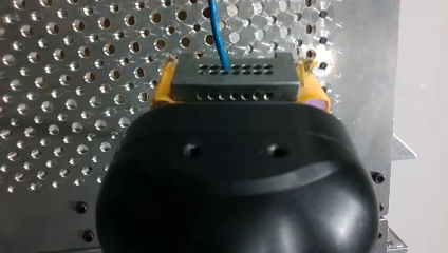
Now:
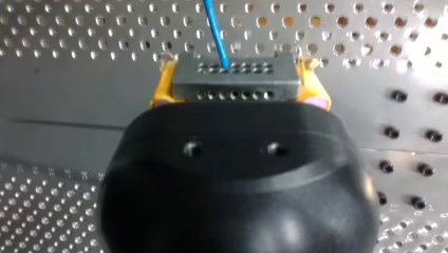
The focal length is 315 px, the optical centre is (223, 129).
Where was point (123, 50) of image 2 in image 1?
out of view
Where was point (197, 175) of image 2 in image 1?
on the gripper
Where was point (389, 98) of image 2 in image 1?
[76, 210]
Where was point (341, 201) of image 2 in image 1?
on the gripper
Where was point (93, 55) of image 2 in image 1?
out of view
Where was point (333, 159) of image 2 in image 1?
on the gripper
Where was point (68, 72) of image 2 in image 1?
out of view
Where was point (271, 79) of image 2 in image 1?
moved
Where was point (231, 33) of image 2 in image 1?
out of view
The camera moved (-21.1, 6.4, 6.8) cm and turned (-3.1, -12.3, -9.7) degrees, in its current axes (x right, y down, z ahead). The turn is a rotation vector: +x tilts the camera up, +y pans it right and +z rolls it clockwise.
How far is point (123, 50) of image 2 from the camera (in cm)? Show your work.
In image 1: out of view, so can't triangulate
Depth by eye ≈ 29.0 cm
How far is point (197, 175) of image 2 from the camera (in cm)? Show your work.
In image 1: it moves with the camera, so can't triangulate
Depth by eye ≈ 7.0 cm
